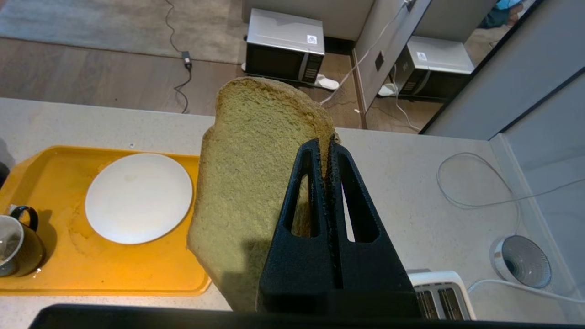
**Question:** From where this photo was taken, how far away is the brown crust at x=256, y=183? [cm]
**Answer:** The camera is 15.0 centimetres from the brown crust at x=256, y=183.

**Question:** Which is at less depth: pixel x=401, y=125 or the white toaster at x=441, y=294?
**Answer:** The nearer one is the white toaster at x=441, y=294.

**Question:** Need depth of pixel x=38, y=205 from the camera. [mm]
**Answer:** Close to 572 millimetres.

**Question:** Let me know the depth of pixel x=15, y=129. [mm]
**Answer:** Somewhere near 640 millimetres.

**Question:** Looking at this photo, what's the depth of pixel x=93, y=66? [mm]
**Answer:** Its depth is about 1762 millimetres.

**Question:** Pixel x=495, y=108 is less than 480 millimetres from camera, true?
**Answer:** no

